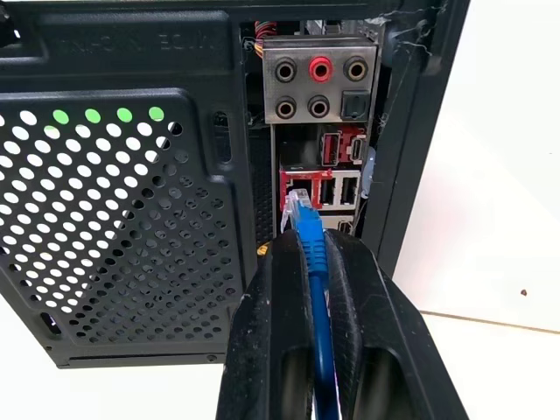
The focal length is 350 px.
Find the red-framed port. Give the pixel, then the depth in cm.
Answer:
(297, 186), 13.8 cm

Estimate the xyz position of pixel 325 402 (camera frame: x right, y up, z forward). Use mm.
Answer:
(9, -35, 62)

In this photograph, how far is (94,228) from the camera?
14.1cm

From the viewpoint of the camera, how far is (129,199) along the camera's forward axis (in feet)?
0.441

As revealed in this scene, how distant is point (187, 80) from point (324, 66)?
0.146ft

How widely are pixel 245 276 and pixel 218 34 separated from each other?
10.5 centimetres

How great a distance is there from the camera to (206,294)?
0.557ft

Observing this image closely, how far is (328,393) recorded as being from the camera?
6.4 cm

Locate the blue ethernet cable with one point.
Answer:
(315,263)

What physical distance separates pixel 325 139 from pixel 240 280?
8.0cm

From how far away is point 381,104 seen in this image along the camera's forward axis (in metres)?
0.121

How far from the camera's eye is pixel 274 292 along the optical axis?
6.7 centimetres

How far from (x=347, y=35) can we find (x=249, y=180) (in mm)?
61

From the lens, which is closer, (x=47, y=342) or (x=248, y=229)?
(x=248, y=229)

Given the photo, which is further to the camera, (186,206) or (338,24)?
(186,206)

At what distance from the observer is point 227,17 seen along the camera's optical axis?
0.100 meters

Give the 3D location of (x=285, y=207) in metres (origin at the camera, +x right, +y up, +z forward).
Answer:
(0.004, 0.001, 0.133)

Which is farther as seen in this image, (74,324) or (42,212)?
(74,324)

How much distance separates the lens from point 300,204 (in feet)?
0.362
